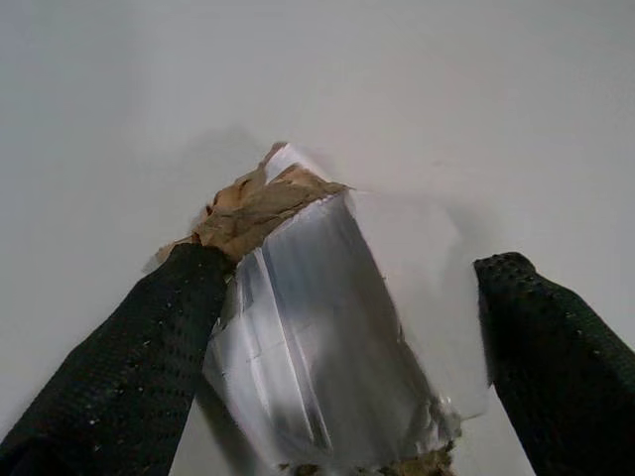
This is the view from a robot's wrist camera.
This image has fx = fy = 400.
How far is the spot at (302, 386) located from the spot at (493, 322)? [metres]

0.040

What's the camera depth reading for the spot at (129, 70)? [metres]

0.118

Measure the straight-line distance from the spot at (219, 188) to the spot at (316, 180). [metres]

0.029

Next, the distance between the spot at (301, 226) and the spot at (129, 70). [metres]

0.077

How far does the spot at (493, 322) lie from the point of view of this shot? [metres]

0.079

